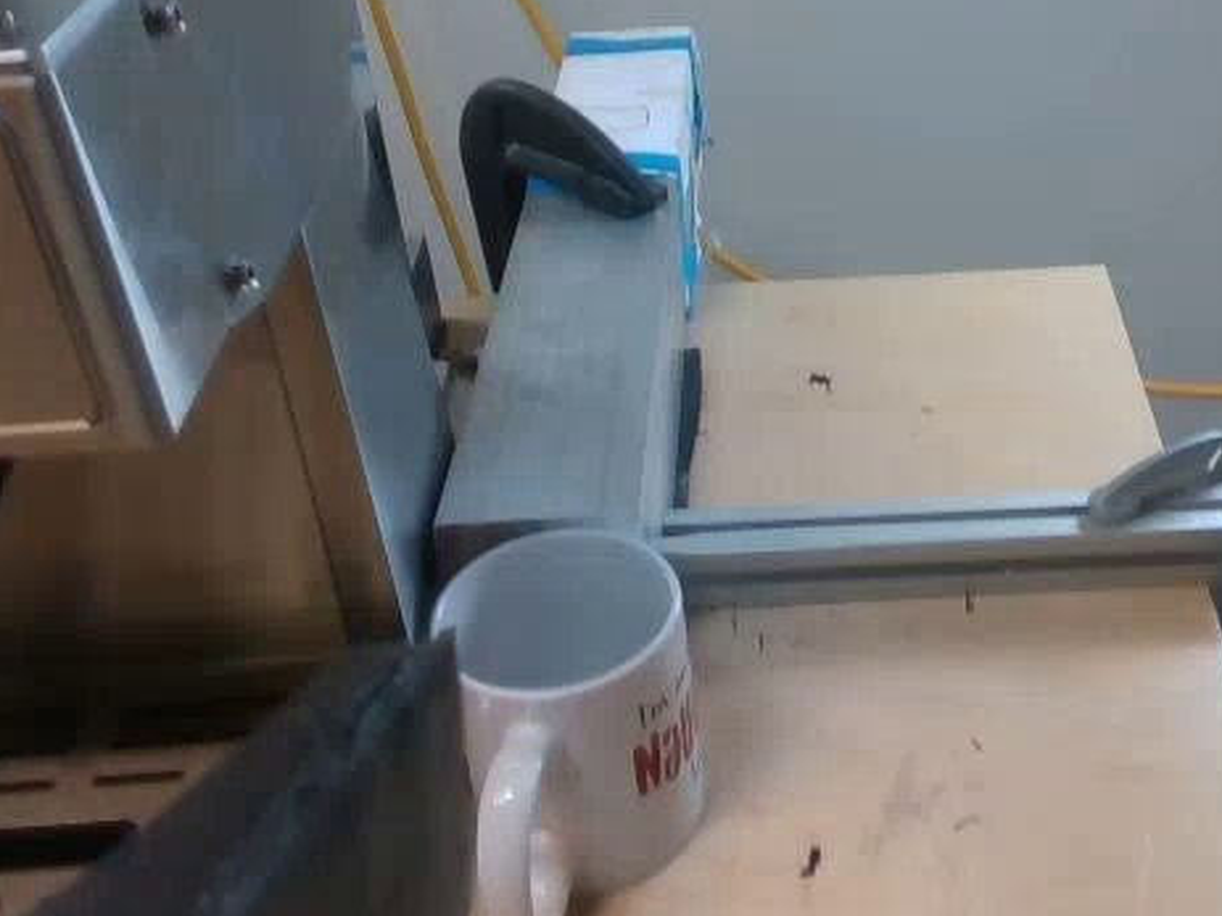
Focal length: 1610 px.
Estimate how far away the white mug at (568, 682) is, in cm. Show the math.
Real span: about 12.0 cm
Opposite edges: (543, 533), (604, 889)
Span in the image = sqrt((604 - 543)^2 + (889 - 533)^2) = 361 px
Depth = focal length * real span / span in the image = 1610 * 12.0 / 361 = 53.5 cm
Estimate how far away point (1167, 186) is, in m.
1.405
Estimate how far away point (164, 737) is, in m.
0.538
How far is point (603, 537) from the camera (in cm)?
55.3
